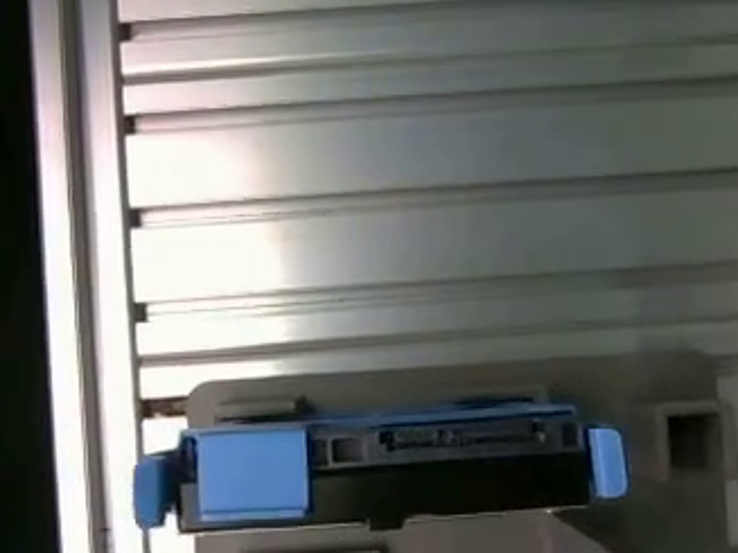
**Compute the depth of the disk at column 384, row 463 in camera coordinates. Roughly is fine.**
Close to 21cm.

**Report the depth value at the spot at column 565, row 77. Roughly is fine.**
That's 38cm.

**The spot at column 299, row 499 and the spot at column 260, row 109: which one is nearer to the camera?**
The closer one is the spot at column 299, row 499.

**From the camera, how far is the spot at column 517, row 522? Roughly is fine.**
About 36cm.

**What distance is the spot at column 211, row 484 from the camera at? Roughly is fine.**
I'd estimate 21cm.

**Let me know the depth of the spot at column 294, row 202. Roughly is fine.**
About 38cm.

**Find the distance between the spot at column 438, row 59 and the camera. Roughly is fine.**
38cm or so.

